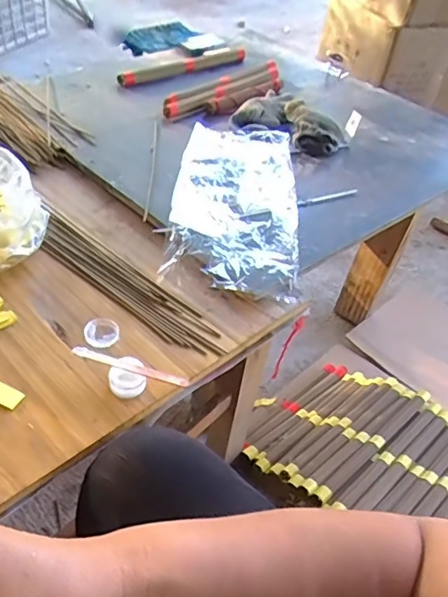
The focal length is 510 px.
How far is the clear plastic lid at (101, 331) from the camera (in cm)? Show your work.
Endpoints: (83, 333), (119, 333)
Physical size ~ 4.0 cm
Size in pixels = 119 - 83 = 36 px
Distance from the camera = focal length * physical size / size in pixels = 510 * 4.0 / 36 = 56.7 cm
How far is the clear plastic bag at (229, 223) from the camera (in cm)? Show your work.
Endpoints: (231, 131), (231, 291)
Physical size ~ 23.3 cm
Size in pixels = 291 - 131 = 160 px
Distance from the camera = focal length * physical size / size in pixels = 510 * 23.3 / 160 = 74.3 cm
